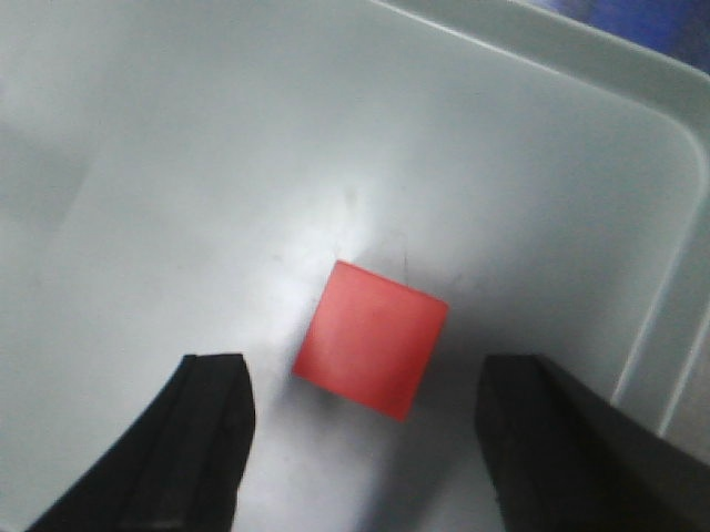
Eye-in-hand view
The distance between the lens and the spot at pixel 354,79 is 7.8 inches.
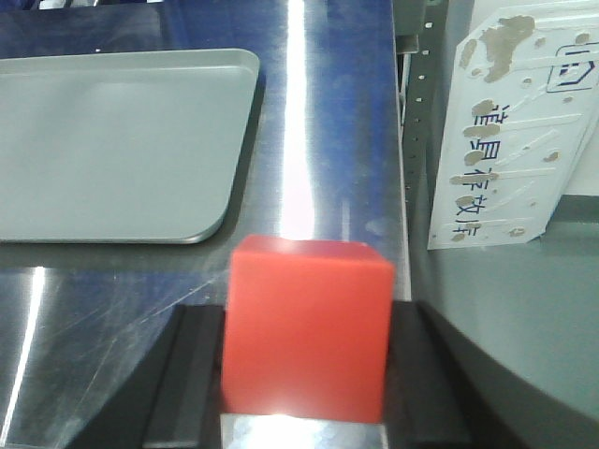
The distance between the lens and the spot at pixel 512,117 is 35.6 inches.
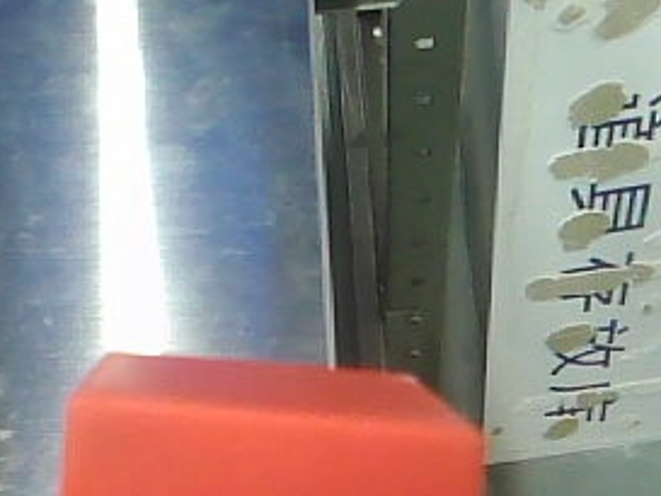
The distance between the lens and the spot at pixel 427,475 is 3.6 inches.
